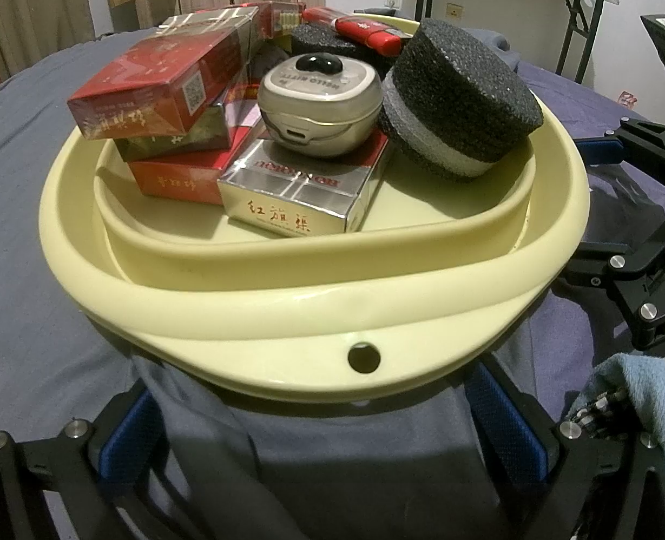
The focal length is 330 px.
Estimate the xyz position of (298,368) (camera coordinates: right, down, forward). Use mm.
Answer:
(-7, 21, 68)

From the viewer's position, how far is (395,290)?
7.2 cm

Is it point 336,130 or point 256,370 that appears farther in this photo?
point 336,130

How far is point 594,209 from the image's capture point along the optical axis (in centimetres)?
14.1

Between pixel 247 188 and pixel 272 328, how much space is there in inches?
2.39

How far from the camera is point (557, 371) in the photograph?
9.7 centimetres

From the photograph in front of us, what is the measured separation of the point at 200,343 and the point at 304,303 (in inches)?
1.03

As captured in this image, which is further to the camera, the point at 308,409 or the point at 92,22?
the point at 92,22

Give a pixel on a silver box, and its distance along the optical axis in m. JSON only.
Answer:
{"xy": [305, 189], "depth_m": 0.113}

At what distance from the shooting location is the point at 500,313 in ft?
0.250

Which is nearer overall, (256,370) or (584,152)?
(256,370)

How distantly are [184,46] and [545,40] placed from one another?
1810 mm

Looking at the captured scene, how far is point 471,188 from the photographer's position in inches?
5.55

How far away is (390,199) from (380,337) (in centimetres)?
8.0

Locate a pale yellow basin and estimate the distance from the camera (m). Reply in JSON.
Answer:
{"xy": [305, 330], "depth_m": 0.070}

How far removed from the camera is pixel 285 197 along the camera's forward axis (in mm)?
111

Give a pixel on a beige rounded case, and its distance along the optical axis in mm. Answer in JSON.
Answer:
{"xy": [318, 113], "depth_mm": 102}

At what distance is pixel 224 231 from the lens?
12.5 cm

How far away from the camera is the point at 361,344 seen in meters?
0.070

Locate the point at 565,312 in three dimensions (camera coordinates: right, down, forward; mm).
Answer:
(95, 18, 112)
